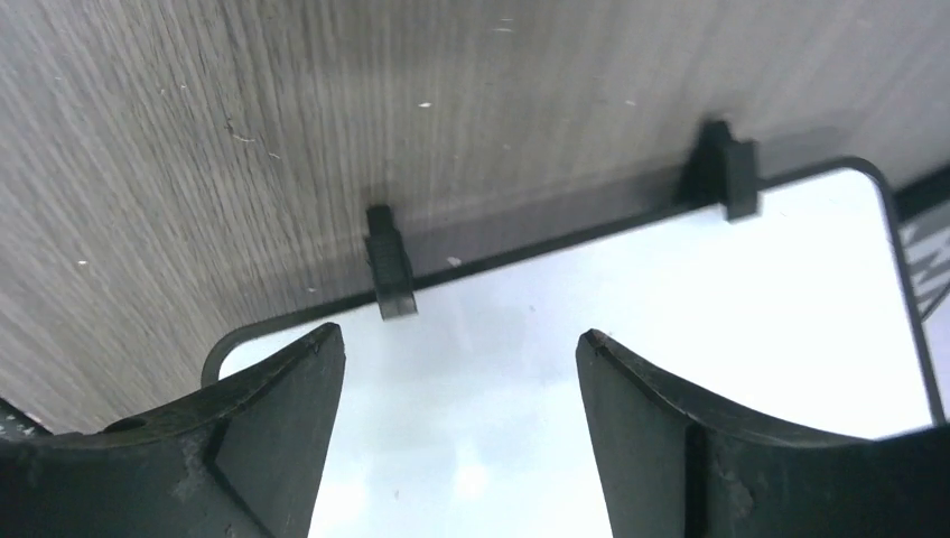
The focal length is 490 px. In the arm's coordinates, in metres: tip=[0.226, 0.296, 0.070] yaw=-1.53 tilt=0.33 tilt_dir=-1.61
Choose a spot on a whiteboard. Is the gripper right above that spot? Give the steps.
Whiteboard: pixel (756, 303)
Where the gripper would land: (409, 205)
Gap right in the image ≈ 0.132 m
Gap up in the image ≈ -0.040 m
Image right, in the arm's axes = (cos(yaw), sin(yaw)) = (cos(-1.53), sin(-1.53)) = (0.041, -0.999)
Image up, in the arm's axes = (-sin(yaw), cos(yaw)) = (0.999, 0.041)
Move = gap right × image right + gap up × image up = 0.132 × (0.041, -0.999) + (-0.040) × (0.999, 0.041) = (-0.035, -0.134) m
Goal = tip + move = (0.226, 0.296) + (-0.035, -0.134) = (0.191, 0.162) m
Length of the move = √((-0.035)² + (-0.134)²) = 0.138 m
Lined up (within 0.02 m)? 0.138 ≥ 0.02, so no
